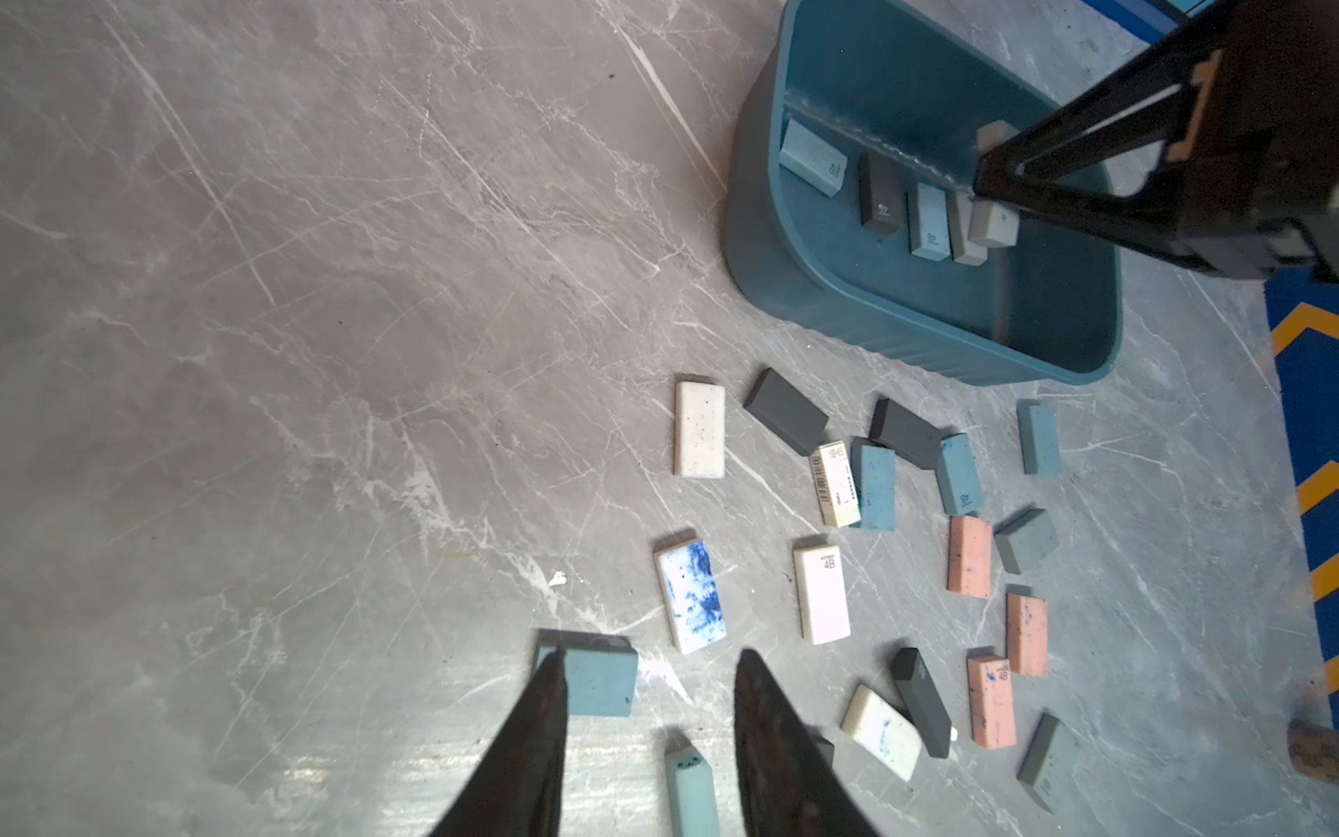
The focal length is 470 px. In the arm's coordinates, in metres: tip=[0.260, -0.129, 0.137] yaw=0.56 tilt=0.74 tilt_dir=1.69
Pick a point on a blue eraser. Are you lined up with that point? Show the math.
Blue eraser: at (601, 685)
Going straight down, the gripper lands at: (553, 583)
Error right in the picture ≈ 0.020 m
Error up in the picture ≈ -0.040 m
Picture right, in the arm's axes = (cos(yaw), sin(yaw)) = (cos(0.56), sin(0.56)) = (0.847, 0.531)
Picture up, in the arm's axes = (-sin(yaw), cos(yaw)) = (-0.531, 0.847)
Move = error right × picture right + error up × picture up = 0.020 × (0.847, 0.531) + (-0.040) × (-0.531, 0.847) = (0.038, -0.023) m
Target = tip + move = (0.260, -0.129) + (0.038, -0.023) = (0.298, -0.152) m
Distance to move = √(0.038² + (-0.023)²) = 0.044 m
Lined up (within 0.02 m)? 0.044 ≥ 0.02, so no
